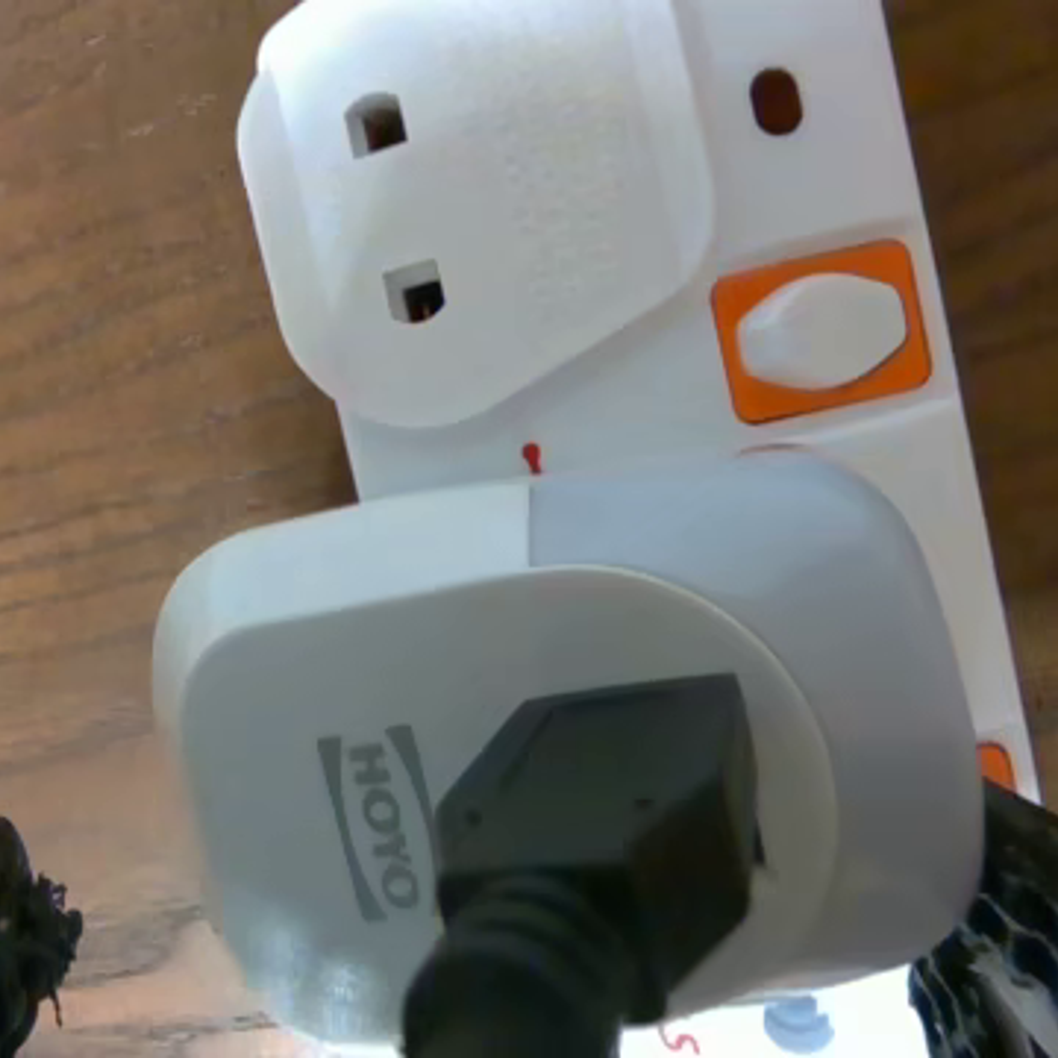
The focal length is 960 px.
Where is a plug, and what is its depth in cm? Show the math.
Location: (477, 157)
Endpoints: (254, 213), (712, 213)
Span in the image = 712 − 254 = 458 px
True span ≈ 4.7 cm
Depth = focal length × true span / span in the image = 960 × 4.7 / 458 = 9.9 cm
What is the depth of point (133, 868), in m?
0.155
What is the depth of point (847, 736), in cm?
6.9
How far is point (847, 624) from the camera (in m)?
0.070
